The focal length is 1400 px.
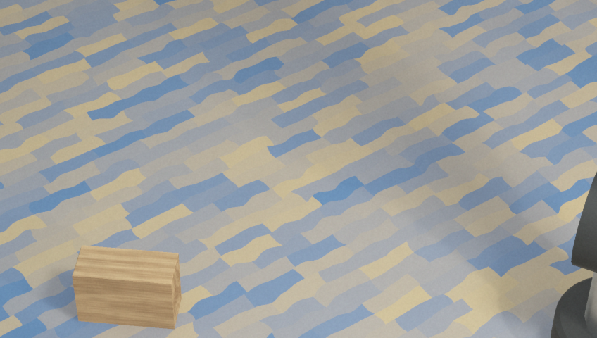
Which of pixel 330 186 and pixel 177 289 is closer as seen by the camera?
pixel 177 289

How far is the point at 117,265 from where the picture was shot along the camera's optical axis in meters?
1.150

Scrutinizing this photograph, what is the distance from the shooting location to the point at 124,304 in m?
1.157

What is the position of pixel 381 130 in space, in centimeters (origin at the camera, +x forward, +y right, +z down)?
(136.6, 8.0, -3.7)

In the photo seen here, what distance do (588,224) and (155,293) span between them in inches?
13.92

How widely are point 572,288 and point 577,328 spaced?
0.045 metres

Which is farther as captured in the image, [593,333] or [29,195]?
[29,195]

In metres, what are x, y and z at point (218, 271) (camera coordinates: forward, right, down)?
(1.222, -0.070, 0.089)

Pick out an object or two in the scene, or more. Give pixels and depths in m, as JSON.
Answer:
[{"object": "block", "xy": [127, 286], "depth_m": 1.143}]

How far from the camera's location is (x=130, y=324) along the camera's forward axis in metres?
1.173

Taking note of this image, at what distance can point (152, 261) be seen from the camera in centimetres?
115.3

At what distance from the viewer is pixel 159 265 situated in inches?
45.29

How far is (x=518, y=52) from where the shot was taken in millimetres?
1461

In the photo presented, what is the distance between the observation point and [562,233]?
1.262 meters

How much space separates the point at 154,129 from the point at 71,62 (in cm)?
14.1

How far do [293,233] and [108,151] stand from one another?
0.686 ft

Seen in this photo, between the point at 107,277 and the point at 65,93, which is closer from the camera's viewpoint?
the point at 107,277

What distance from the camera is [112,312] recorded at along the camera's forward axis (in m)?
1.165
